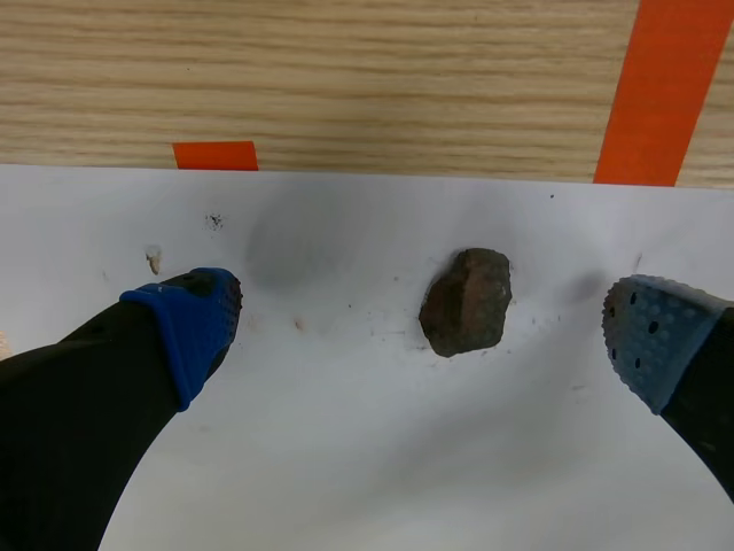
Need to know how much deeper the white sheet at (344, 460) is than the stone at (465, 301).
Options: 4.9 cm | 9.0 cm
4.9 cm
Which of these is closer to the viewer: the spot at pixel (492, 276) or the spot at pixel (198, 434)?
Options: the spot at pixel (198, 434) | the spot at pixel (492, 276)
the spot at pixel (492, 276)
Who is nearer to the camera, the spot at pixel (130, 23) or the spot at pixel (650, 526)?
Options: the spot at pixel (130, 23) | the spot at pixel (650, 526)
the spot at pixel (130, 23)
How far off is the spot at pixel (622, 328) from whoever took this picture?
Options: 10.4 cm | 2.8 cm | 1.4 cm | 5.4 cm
10.4 cm
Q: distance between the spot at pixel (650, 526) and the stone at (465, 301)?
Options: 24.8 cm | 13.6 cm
13.6 cm
